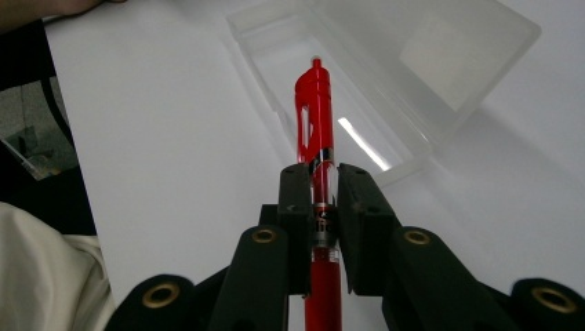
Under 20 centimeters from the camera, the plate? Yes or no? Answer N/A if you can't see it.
N/A
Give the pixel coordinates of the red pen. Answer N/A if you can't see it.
(316, 124)
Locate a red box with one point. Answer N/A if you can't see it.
N/A
